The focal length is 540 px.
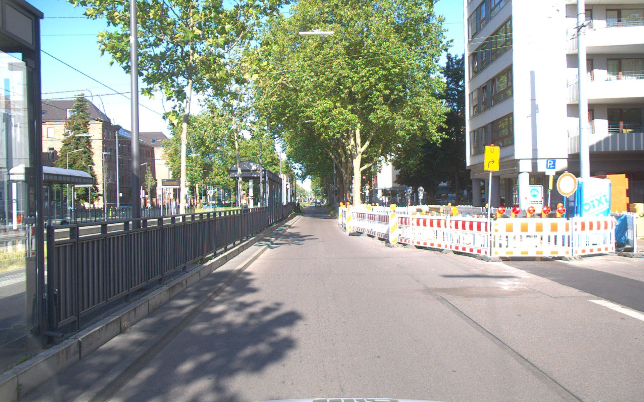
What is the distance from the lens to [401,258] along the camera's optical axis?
48.4 feet

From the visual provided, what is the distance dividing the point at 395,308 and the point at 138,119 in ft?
14.4

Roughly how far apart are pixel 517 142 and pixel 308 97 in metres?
14.9

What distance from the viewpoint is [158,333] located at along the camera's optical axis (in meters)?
5.88

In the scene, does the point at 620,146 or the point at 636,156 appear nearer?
the point at 620,146

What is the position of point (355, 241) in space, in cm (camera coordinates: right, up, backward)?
(108, -162, -2121)

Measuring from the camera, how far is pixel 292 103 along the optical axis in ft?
150

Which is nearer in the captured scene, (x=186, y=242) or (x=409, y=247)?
(x=186, y=242)

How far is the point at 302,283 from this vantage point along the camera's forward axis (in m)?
10.1

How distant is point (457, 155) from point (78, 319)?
5801 cm

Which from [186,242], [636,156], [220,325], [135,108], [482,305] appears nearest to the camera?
[220,325]

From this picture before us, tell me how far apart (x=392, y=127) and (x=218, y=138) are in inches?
948

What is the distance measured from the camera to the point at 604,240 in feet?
61.5

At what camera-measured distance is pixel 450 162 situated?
6075 centimetres

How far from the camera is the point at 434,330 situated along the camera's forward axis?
6637mm

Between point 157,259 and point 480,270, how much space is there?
24.3 ft

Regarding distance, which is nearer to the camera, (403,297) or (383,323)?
(383,323)

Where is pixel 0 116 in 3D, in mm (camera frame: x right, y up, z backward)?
(-2346, 555, -3891)

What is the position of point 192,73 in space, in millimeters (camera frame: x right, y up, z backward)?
(-2777, 2436, -11146)

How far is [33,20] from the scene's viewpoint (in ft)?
14.2

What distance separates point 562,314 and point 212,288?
17.4ft

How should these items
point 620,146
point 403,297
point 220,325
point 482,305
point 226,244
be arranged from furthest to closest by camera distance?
1. point 620,146
2. point 226,244
3. point 403,297
4. point 482,305
5. point 220,325

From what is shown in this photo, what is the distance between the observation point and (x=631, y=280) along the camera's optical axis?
34.1 feet
